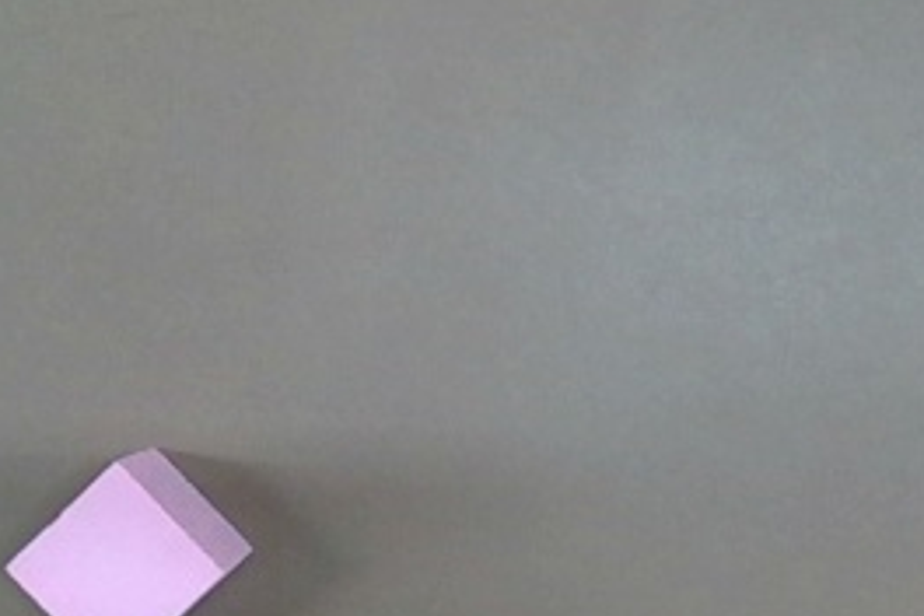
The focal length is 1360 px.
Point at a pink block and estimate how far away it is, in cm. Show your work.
Position in the image: (131, 558)
Edges: (74, 500), (182, 615)
Apparent size = sqrt((182 - 74)^2 + (615 - 500)^2) = 158 px
Real size ≈ 5.9 cm
Distance from the camera = focal length * real size / apparent size = 1360 * 5.9 / 158 = 50.8 cm
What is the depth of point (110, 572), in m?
0.516
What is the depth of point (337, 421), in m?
0.570
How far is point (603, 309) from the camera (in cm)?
56.6
